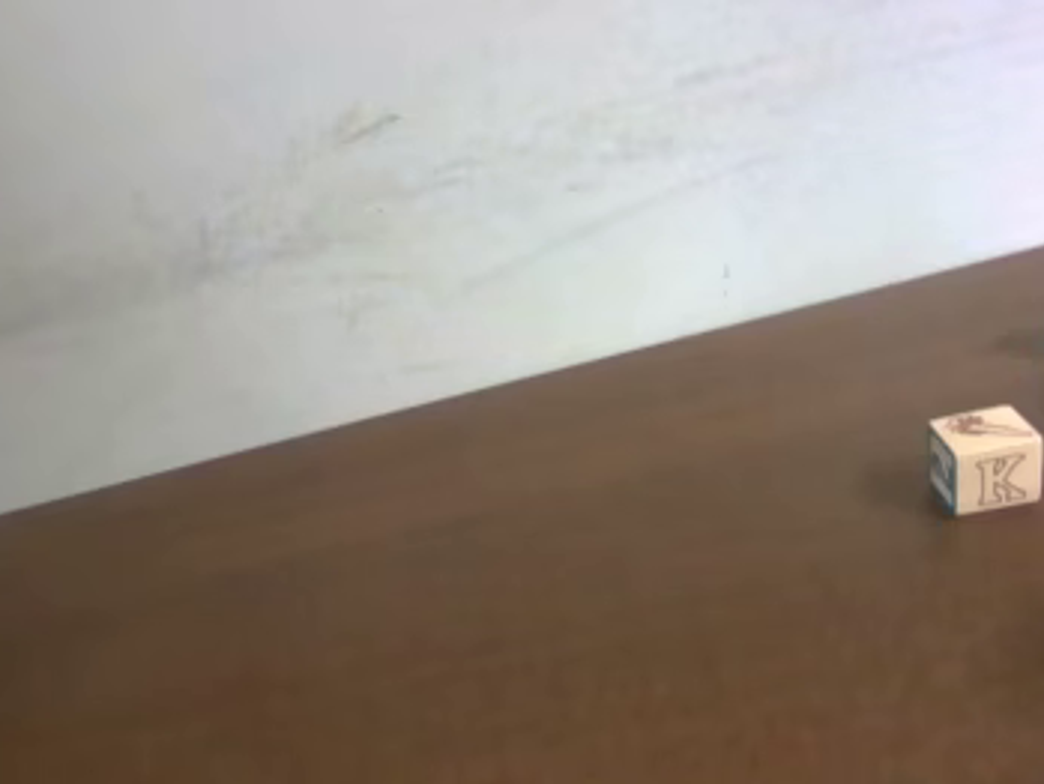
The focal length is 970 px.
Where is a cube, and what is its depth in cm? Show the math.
Position in the image: (988, 447)
Edges: (987, 411), (987, 510)
Apparent size = 510 - 411 = 99 px
Physical size ~ 3.9 cm
Depth = focal length * physical size / apparent size = 970 * 3.9 / 99 = 38.2 cm
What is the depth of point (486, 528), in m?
0.476
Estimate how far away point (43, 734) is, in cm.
43.8
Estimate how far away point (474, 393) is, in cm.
62.0
